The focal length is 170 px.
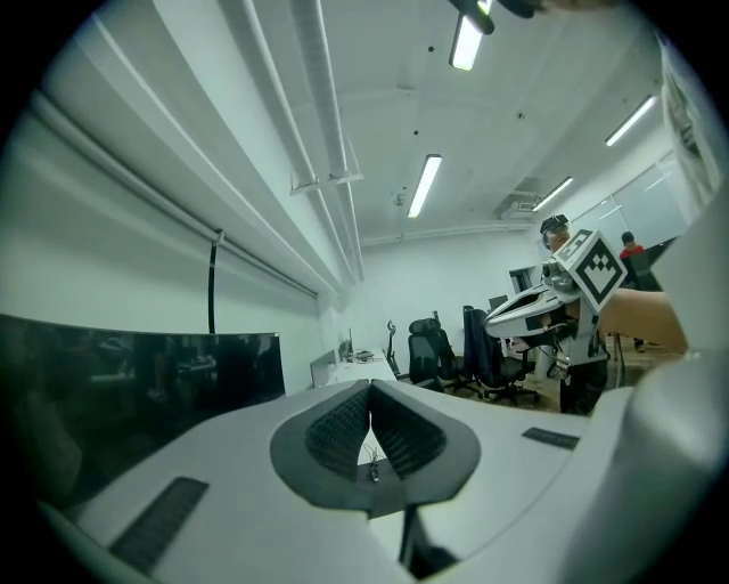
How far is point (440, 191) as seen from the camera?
287.9 centimetres

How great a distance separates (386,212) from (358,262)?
5.656 feet

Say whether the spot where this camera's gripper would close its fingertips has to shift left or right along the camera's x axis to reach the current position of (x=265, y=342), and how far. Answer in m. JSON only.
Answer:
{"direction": "left", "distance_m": 0.299}

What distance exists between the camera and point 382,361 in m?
2.022

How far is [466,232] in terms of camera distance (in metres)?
3.444

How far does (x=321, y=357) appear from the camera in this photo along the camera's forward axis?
1343 millimetres

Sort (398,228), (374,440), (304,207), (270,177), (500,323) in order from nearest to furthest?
(500,323)
(374,440)
(270,177)
(304,207)
(398,228)

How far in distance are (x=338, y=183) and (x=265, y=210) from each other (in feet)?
1.640

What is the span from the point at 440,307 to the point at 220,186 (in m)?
3.484

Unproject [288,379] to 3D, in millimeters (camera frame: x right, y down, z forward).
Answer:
(-632, 688, 1239)

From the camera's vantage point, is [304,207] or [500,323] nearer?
[500,323]

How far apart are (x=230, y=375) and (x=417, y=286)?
3.330 m

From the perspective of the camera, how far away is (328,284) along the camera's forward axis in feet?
8.649

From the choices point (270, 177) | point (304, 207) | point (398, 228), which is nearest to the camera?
point (270, 177)

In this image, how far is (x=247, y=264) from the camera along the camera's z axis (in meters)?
1.032

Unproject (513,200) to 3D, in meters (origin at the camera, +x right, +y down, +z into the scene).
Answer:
(3.584, -2.310, 3.176)

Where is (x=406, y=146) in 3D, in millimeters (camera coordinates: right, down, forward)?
(538, -2048, 1935)

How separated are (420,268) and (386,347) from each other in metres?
1.714

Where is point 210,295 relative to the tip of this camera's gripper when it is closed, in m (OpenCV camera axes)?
(-0.781, -0.044, 0.567)

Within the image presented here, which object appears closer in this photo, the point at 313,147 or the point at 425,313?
the point at 313,147

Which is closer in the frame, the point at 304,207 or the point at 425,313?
the point at 304,207

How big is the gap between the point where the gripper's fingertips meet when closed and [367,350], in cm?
294.1

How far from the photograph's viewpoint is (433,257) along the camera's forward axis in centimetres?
349.1

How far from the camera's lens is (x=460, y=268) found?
343.5 cm

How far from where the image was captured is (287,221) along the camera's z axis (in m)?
1.137

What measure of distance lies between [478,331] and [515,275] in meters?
3.628

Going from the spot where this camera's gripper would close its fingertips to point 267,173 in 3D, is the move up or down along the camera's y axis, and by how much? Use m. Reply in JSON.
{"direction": "up", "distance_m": 0.745}
